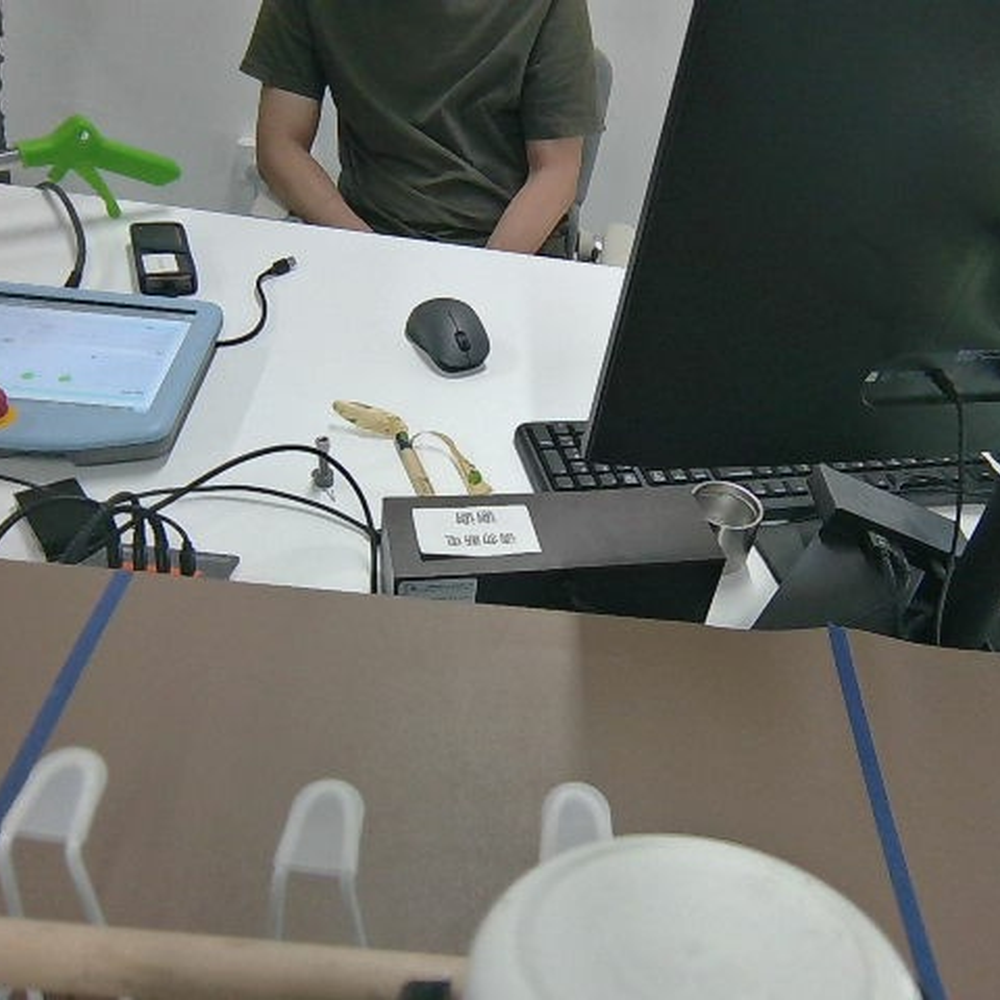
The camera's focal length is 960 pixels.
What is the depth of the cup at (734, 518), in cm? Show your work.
Physical size ≈ 5.9 cm
Edge pixels: (720, 482), (748, 552)
Size in the image = √((748 - 720)² + (552 - 482)²) = 75 px
Depth = focal length × physical size / size in the image = 960 × 5.9 / 75 = 75.5 cm
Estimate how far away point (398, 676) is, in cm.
49.2
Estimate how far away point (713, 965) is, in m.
0.157
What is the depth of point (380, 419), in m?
0.819
